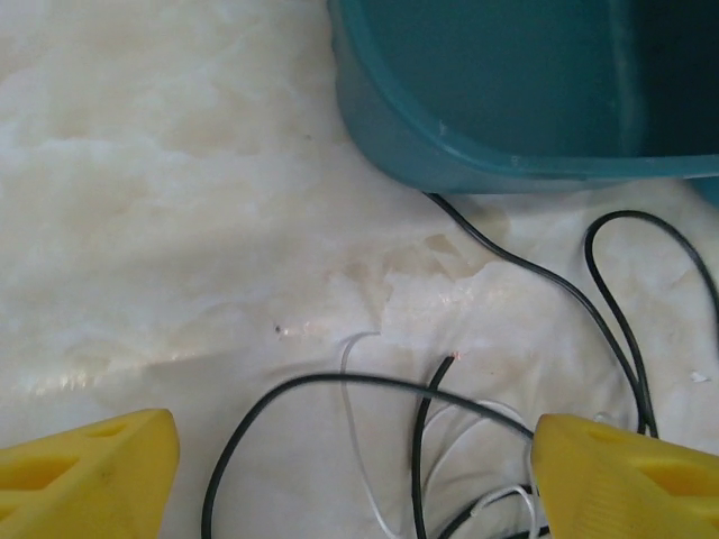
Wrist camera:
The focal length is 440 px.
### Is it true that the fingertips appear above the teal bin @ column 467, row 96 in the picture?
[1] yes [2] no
2

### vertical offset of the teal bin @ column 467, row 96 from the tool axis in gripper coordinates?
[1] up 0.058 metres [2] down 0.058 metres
1

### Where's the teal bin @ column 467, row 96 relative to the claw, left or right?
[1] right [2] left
1

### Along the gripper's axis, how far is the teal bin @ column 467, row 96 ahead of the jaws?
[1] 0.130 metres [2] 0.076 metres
1

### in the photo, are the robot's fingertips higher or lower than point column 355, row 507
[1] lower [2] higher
2

